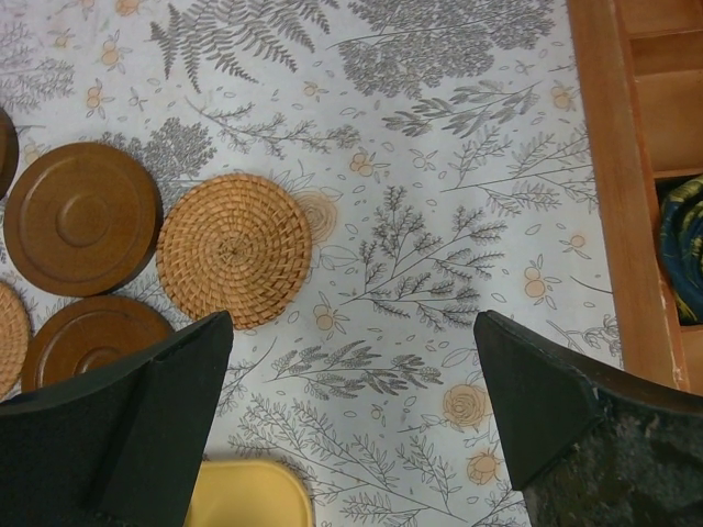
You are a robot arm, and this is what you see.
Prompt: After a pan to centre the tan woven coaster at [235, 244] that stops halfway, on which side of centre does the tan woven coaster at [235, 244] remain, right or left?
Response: left

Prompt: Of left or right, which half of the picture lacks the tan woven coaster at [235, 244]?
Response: right

